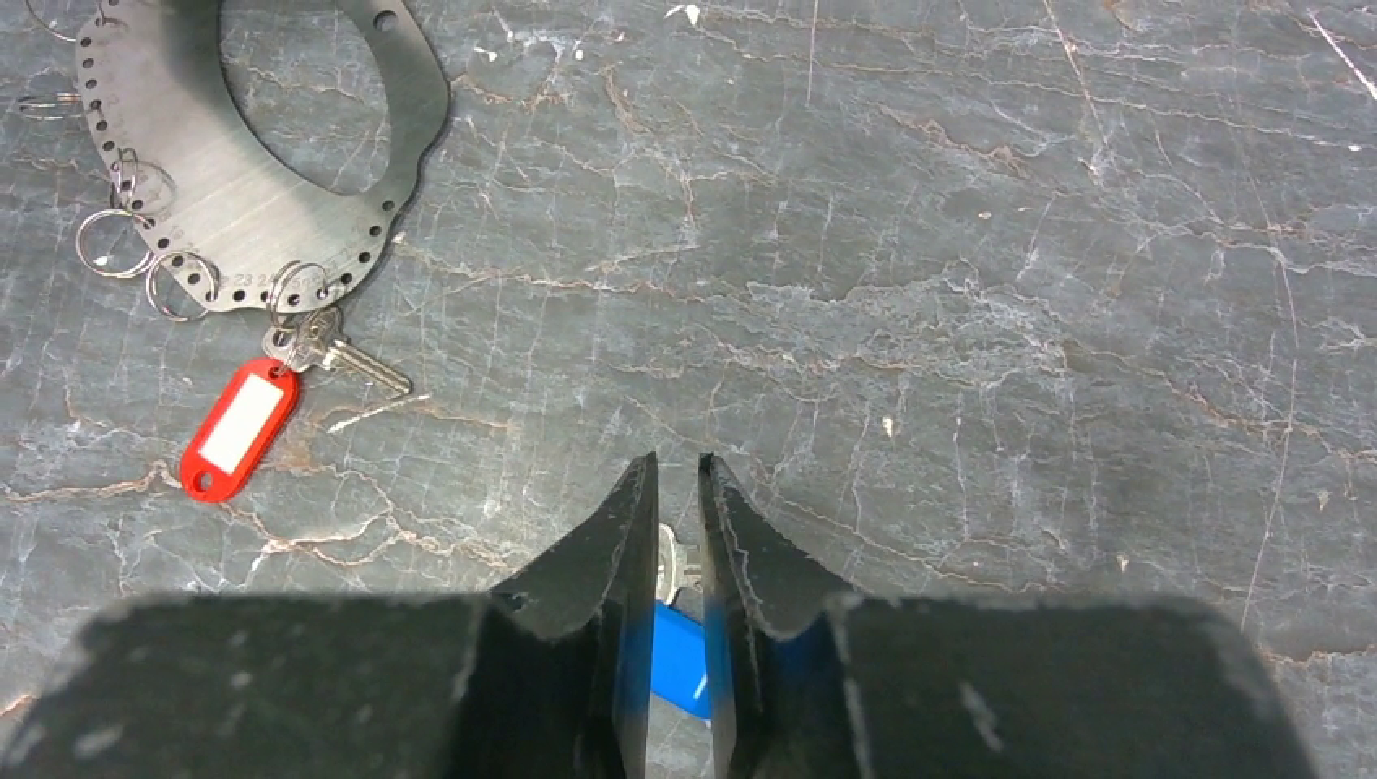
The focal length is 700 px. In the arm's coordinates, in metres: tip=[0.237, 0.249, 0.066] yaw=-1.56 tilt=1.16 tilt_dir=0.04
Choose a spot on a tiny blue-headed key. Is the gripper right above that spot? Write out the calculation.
Tiny blue-headed key: pixel (676, 649)
Spot straight below the gripper: (695, 502)
Gap right in the image ≈ -0.005 m
Gap up in the image ≈ -0.041 m
Image right, in the arm's axes = (cos(yaw), sin(yaw)) = (cos(-1.56), sin(-1.56)) = (0.011, -1.000)
Image up, in the arm's axes = (-sin(yaw), cos(yaw)) = (1.000, 0.011)
Move = gap right × image right + gap up × image up = -0.005 × (0.011, -1.000) + (-0.041) × (1.000, 0.011) = (-0.041, 0.005) m
Target = tip + move = (0.237, 0.249) + (-0.041, 0.005) = (0.196, 0.254) m
Length of the move = √((-0.041)² + 0.005²) = 0.041 m
Lined up (within 0.02 m)? 0.041 ≥ 0.02, so no
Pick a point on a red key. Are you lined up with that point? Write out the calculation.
Red key: pixel (250, 413)
Spot straight below the gripper: (695, 502)
Gap right in the image ≈ -0.140 m
Gap up in the image ≈ 0.029 m
Image right, in the arm's axes = (cos(yaw), sin(yaw)) = (cos(-1.56), sin(-1.56)) = (0.011, -1.000)
Image up, in the arm's axes = (-sin(yaw), cos(yaw)) = (1.000, 0.011)
Move = gap right × image right + gap up × image up = -0.140 × (0.011, -1.000) + 0.029 × (1.000, 0.011) = (0.027, 0.140) m
Target = tip + move = (0.237, 0.249) + (0.027, 0.140) = (0.264, 0.389) m
Length of the move = √(0.027² + 0.140²) = 0.143 m
Lined up (within 0.02 m)? 0.143 ≥ 0.02, so no
